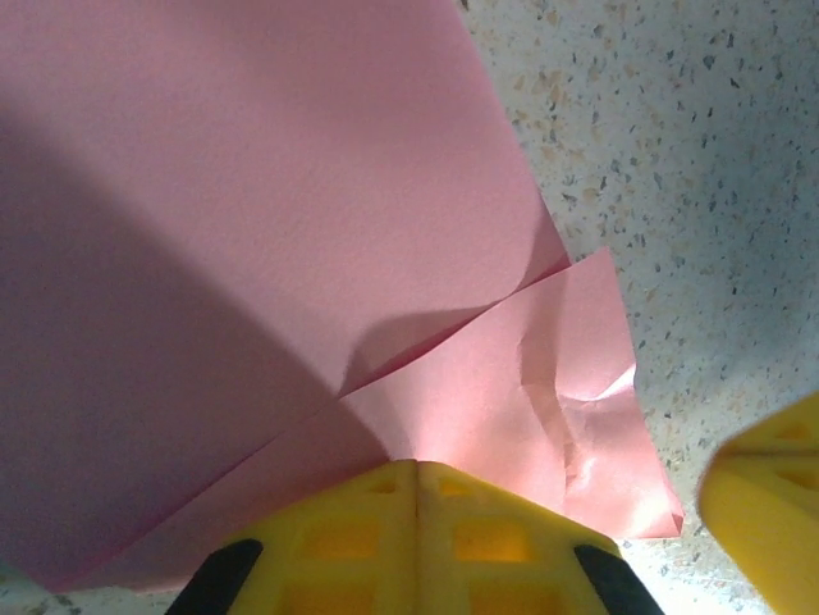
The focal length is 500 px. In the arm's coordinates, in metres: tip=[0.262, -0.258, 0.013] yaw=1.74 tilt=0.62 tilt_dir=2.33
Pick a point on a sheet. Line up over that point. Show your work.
Sheet: pixel (256, 192)
Spot straight below the gripper: (410, 485)
Gap right in the image ≈ -0.027 m
Gap up in the image ≈ 0.053 m
Image right, in the arm's axes = (cos(yaw), sin(yaw)) = (cos(1.74), sin(1.74)) = (-0.168, 0.986)
Image up, in the arm's axes = (-sin(yaw), cos(yaw)) = (-0.986, -0.168)
Move = gap right · image right + gap up · image up = -0.027 · (-0.168, 0.986) + 0.053 · (-0.986, -0.168) = (-0.048, -0.036) m
Target = tip + move = (0.262, -0.258) + (-0.048, -0.036) = (0.214, -0.294) m
Distance to move = √((-0.048)² + (-0.036)²) = 0.060 m
Lined up before moving (within 0.02 m)? 0.060 ≥ 0.02, so no
